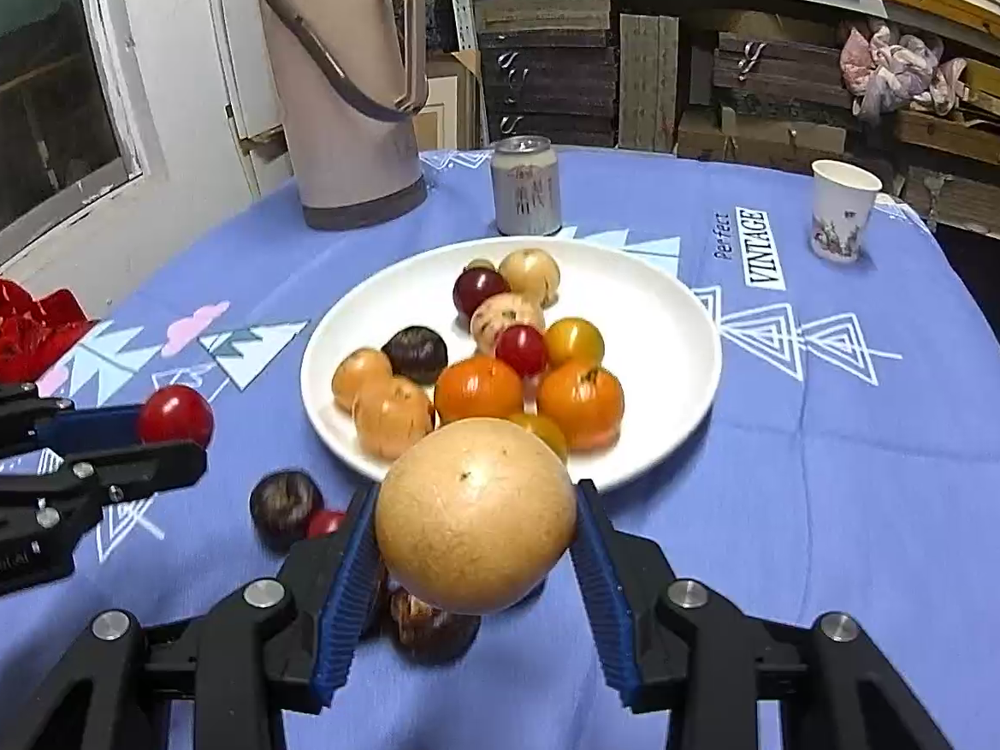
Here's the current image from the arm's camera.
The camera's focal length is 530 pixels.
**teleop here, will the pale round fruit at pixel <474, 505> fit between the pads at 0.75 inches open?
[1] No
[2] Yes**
1

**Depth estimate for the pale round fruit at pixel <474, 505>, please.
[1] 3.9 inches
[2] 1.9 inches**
1

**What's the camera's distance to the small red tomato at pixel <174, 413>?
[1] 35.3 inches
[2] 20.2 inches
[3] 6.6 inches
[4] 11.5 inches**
3

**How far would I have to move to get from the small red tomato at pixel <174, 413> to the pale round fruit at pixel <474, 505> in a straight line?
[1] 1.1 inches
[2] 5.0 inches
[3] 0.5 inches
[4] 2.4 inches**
2

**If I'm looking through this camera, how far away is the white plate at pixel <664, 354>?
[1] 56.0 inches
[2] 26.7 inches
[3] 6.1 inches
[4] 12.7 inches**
4

